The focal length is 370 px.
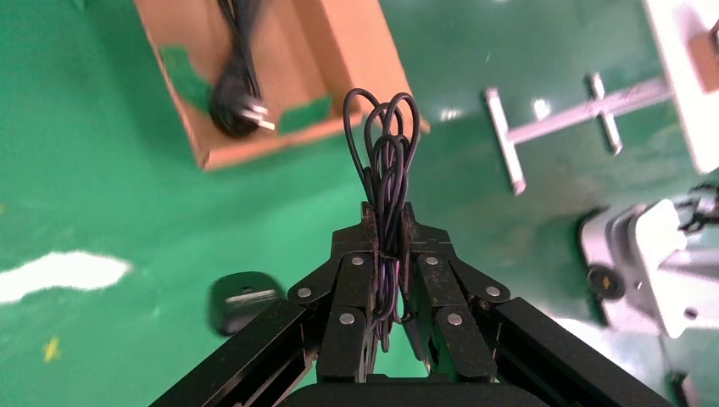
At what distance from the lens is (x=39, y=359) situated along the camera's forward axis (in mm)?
300

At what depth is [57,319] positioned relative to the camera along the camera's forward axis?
30.9cm

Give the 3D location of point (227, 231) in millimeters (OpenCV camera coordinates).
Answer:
(-138, 24, 380)

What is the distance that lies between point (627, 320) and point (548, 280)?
20.29 inches

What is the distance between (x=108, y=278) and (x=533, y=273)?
1.579 m

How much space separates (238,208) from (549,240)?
1.579 meters

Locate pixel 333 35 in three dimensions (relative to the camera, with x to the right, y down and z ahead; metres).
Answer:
(-0.033, -0.200, 0.427)

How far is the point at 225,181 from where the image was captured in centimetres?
38.7

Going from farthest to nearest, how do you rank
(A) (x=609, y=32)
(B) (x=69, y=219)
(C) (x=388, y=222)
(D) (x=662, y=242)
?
(A) (x=609, y=32), (D) (x=662, y=242), (B) (x=69, y=219), (C) (x=388, y=222)

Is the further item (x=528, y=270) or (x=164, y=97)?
(x=528, y=270)

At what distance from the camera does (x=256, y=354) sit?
0.266 feet

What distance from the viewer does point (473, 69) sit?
1494 millimetres

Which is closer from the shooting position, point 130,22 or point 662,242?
point 130,22

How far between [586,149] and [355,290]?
6.763 feet

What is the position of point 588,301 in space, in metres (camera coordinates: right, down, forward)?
(1.039, 0.431, 1.687)

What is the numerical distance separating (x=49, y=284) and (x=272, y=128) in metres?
0.248

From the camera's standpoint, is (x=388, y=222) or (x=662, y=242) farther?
(x=662, y=242)

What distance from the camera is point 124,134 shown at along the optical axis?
350 mm

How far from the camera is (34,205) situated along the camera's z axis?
0.313 meters

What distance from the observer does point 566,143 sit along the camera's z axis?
1751mm

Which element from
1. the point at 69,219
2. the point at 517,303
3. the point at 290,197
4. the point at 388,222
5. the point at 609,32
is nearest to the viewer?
the point at 517,303

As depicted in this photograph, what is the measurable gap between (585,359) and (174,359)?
363 mm

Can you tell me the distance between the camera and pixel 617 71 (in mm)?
1892
